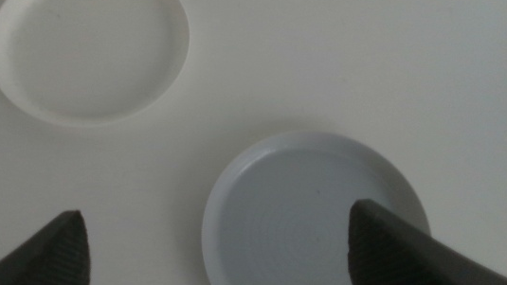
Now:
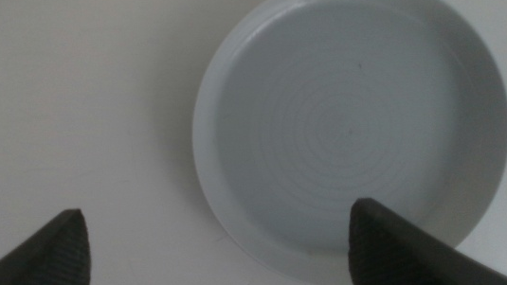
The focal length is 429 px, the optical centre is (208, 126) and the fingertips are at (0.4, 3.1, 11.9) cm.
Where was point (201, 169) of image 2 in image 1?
[207, 267]
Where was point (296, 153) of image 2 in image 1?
[278, 256]
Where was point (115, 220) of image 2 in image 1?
out of view
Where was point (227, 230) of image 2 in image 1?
out of view
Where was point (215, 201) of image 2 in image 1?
out of view
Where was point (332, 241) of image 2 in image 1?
out of view
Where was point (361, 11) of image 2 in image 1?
[315, 155]
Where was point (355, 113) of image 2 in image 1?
[319, 225]
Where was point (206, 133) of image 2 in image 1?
[211, 241]
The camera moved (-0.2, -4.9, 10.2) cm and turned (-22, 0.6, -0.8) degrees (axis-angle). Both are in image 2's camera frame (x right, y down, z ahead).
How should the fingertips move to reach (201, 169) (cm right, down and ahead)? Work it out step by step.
In image 1: (207, 267)
Lens distortion: small
Corrected for the turn = (207, 267) rotated by (22, -0.6, 0.8) degrees = (202, 97)
Parallax in y = 97 - 169 = -72 px
Pixels from centre = 97 - 126 = -29 px
Depth = (focal length * move down - pixels from centre * move ahead) / parallax = (429 * (-4.9) - (-29) * 10.2) / (-72) = (-2102.1 - (-295.8)) / (-72) = -1806.3 / (-72) = 25.1 cm
Right of the camera = (x - centre x) * depth / focal length = (201 - 208) * 25.1 / 429 = -0.4 cm
Down from the camera = (y - centre y) * depth / focal length = (169 - 126) * 25.1 / 429 = 2.5 cm
From the fingertips = (right, down, depth) - fingertips = (-0.4, 2.5, 25.1) - (0.4, 3.1, 11.9) = (-0.8, -0.6, 13.2) cm
Is that point where the fingertips would close? no
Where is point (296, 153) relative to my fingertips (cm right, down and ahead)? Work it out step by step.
In image 1: (278, 256)
Lens distortion: small
Corrected for the turn = (278, 256) rotated by (22, -0.6, 0.8) degrees = (270, 88)
Parallax in y = 88 - 153 = -65 px
Pixels from centre = 88 - 126 = -38 px
Depth = (focal length * move down - pixels from centre * move ahead) / parallax = (429 * (-4.9) - (-38) * 10.2) / (-65) = (-2102.1 - (-387.6)) / (-65) = -1714.5 / (-65) = 26.4 cm
Right of the camera = (x - centre x) * depth / focal length = (296 - 208) * 26.4 / 429 = 5.4 cm
Down from the camera = (y - centre y) * depth / focal length = (153 - 126) * 26.4 / 429 = 1.7 cm
From the fingertips = (right, down, depth) - fingertips = (5.4, 1.7, 26.4) - (0.4, 3.1, 11.9) = (5.0, -1.4, 14.5) cm
Is that point where the fingertips would close? no
